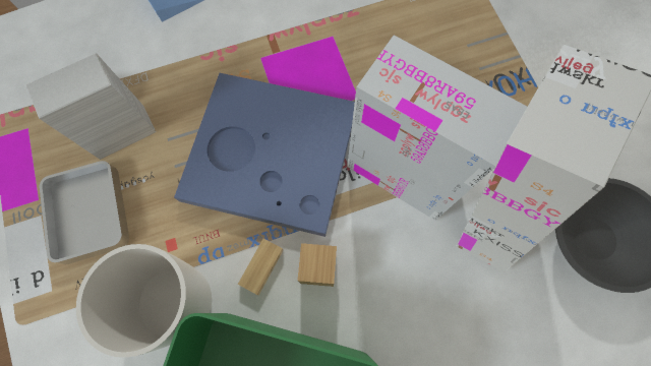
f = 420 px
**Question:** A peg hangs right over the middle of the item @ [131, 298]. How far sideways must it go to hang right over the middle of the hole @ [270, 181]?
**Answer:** approx. 0.14 m

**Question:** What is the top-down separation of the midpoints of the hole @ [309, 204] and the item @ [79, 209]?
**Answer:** approx. 0.22 m

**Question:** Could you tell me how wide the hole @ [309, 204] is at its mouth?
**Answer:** approx. 0.02 m

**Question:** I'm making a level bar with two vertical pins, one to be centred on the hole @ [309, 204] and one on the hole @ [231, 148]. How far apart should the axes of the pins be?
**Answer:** approx. 0.10 m

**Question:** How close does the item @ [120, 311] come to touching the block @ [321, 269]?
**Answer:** approx. 0.08 m

